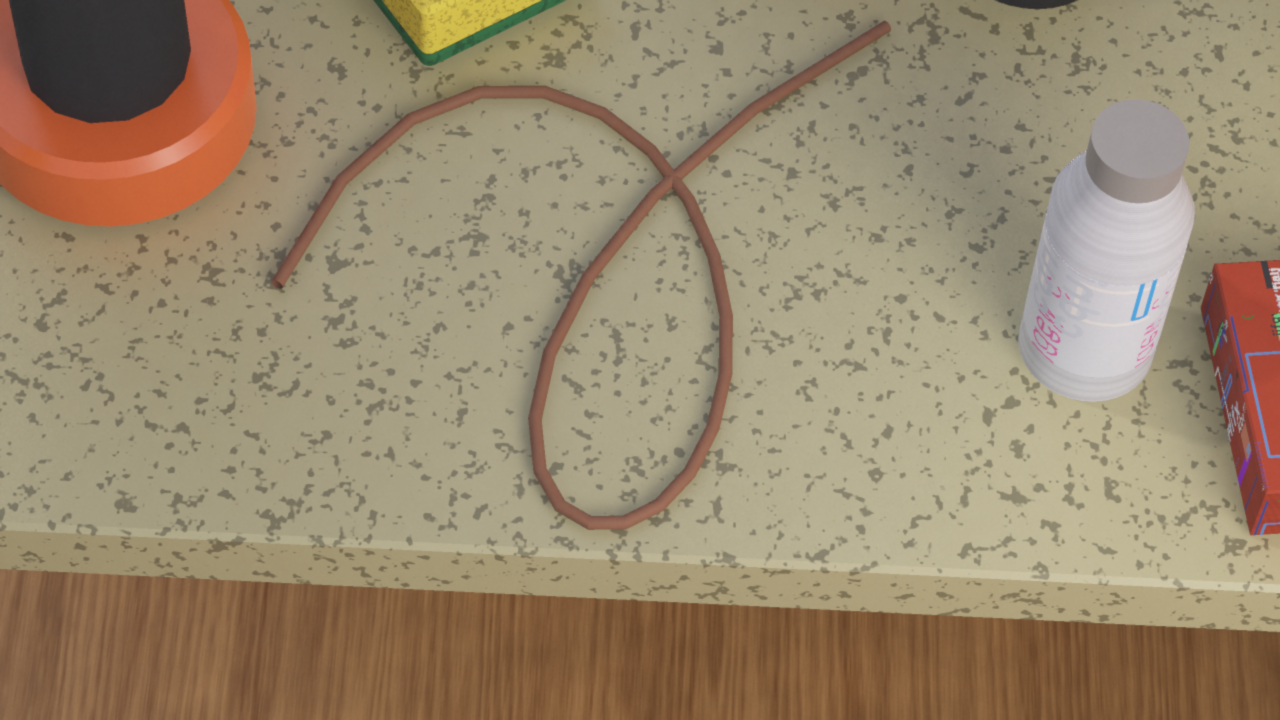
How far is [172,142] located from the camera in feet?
3.60

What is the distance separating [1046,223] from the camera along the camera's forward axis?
1.05m

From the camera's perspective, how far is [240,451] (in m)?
1.07

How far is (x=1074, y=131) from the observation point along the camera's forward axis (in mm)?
1153

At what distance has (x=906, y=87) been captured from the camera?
1161 millimetres

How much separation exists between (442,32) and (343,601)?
30.57 inches

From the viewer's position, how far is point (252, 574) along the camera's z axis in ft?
3.53

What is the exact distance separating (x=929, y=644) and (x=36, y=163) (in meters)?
0.89

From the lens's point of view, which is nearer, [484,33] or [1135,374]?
[1135,374]

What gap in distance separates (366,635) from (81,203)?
78.9 centimetres

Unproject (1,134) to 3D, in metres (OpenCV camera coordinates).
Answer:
(-0.212, -0.075, 1.097)

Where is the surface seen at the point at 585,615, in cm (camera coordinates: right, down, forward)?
(-3.1, 14.5, 187.5)

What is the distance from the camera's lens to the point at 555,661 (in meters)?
1.86

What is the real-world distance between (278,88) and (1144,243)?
1.039 ft

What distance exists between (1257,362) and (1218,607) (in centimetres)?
8.0

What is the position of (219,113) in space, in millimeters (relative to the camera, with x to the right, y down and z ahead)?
(-141, -82, 1104)

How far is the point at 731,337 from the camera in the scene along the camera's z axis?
43.23 inches

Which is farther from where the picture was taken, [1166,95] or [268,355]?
[1166,95]

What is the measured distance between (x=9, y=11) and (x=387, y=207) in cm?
14.5

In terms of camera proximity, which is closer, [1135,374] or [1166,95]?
[1135,374]

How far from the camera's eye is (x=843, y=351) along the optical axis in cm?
110.1
